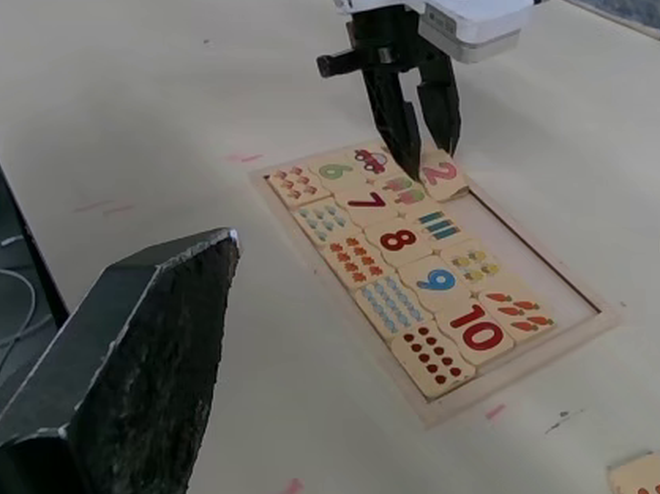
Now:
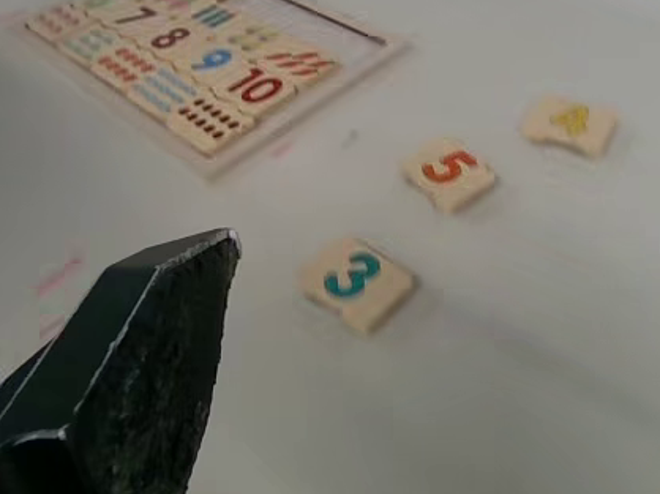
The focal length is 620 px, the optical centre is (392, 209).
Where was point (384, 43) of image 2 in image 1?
[598, 310]
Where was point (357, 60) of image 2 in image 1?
[572, 325]
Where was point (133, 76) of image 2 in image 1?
[362, 276]
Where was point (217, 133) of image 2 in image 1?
[439, 376]
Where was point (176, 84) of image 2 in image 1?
[401, 300]
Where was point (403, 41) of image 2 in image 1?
[616, 314]
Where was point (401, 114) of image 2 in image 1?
[614, 408]
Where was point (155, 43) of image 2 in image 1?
[383, 241]
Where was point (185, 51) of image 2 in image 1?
[411, 260]
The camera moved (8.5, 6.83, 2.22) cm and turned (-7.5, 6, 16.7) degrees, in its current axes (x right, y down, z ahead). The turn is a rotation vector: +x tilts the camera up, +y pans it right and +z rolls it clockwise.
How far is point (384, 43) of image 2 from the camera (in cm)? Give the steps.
Same point in image 1: (598, 310)
Lens distortion: small
Without the rotation = (598, 310) rotated by (7.5, -6, -16.7) degrees = (536, 176)
Disparity in x = 536 - 384 = 152 px
Pixels from centre = 536 - 392 = 144 px
Depth = (focal length · move right - pixels from centre · move ahead) / disparity = (620 · 8.5 - 144 · 2.22) / 152 = (5270 - 319.68) / 152 = 4950.32 / 152 = 32.6 cm
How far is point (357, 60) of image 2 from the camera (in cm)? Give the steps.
Same point in image 1: (572, 325)
Lens distortion: small
Without the rotation = (572, 325) rotated by (7.5, -6, -16.7) degrees = (516, 197)
Disparity in x = 516 - 357 = 159 px
Pixels from centre = 516 - 392 = 124 px
Depth = (focal length · move right - pixels from centre · move ahead) / disparity = (620 · 8.5 - 124 · 2.22) / 159 = (5270 - 275.28) / 159 = 4994.72 / 159 = 31.4 cm
